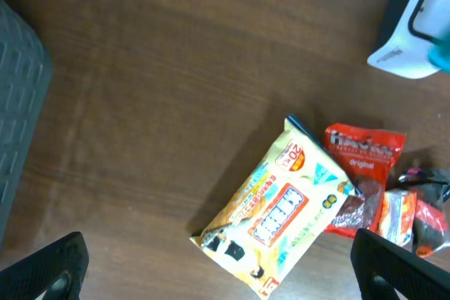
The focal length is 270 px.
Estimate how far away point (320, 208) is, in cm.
34.4
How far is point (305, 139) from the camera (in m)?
0.342
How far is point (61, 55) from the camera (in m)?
0.354
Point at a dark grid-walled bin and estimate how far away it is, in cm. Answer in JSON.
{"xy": [2, 66], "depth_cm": 23.9}
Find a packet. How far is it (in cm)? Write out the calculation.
Location: (257, 238)
Edges: (227, 270), (324, 150)
Apparent size = √((324 - 227)² + (270 - 150)²) = 154 px
Physical size ≈ 19.8 cm
Distance = focal length · physical size / apparent size = 270 · 19.8 / 154 = 34.7 cm
